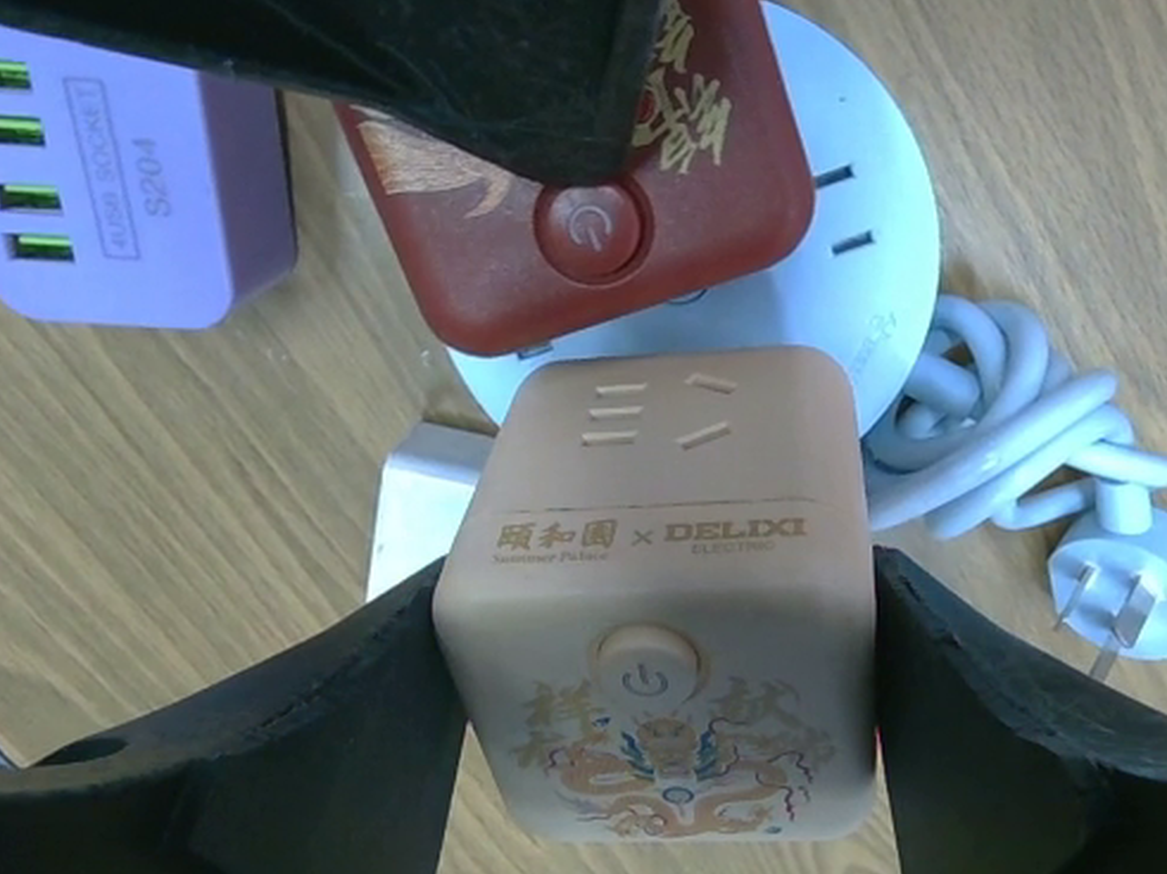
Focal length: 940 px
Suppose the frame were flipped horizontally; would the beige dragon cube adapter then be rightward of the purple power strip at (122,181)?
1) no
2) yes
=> 1)
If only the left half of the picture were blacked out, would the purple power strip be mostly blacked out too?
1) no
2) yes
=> 2)
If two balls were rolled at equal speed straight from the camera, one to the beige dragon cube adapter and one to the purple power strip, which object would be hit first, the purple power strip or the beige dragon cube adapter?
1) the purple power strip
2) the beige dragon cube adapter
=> 2)
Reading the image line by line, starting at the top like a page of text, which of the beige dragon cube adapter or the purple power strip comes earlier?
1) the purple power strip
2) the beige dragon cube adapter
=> 1)
